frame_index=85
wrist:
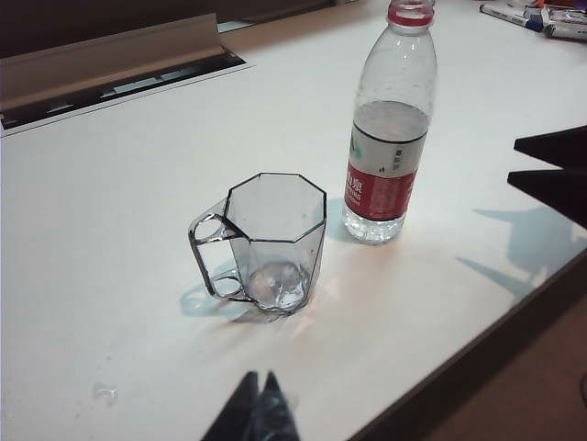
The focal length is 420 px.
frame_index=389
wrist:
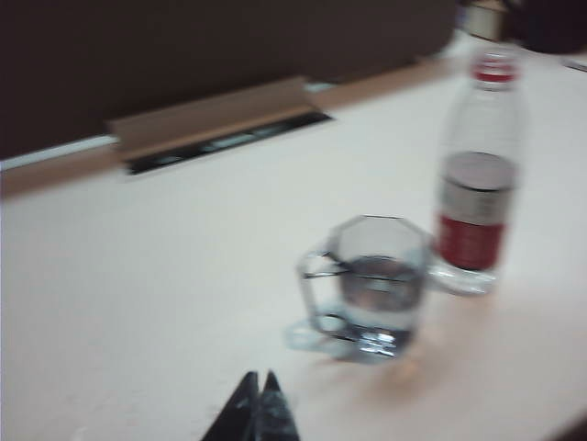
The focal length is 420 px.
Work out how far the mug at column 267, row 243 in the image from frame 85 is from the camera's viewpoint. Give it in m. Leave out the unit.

0.294

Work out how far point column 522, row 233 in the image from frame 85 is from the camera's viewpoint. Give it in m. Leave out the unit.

0.437

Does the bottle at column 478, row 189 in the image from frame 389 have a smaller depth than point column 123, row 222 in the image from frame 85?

yes

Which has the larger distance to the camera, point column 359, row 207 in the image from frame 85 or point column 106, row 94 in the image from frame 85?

point column 106, row 94 in the image from frame 85

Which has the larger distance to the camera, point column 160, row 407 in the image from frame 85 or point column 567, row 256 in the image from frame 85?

point column 567, row 256 in the image from frame 85

